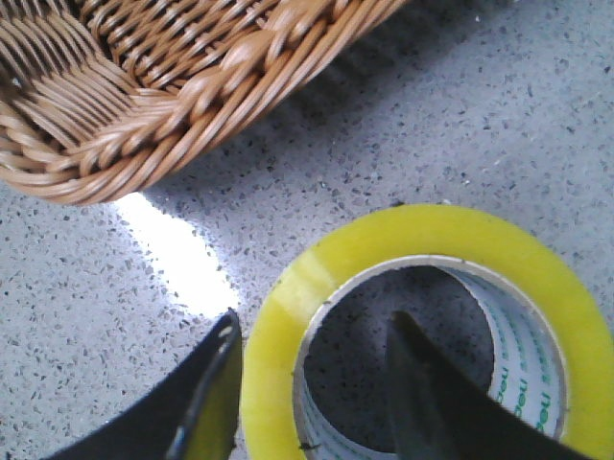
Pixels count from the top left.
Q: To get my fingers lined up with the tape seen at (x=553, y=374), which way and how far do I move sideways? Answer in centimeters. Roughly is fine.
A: 7 to the right
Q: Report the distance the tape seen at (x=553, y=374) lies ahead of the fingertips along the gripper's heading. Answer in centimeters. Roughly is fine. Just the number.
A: 2
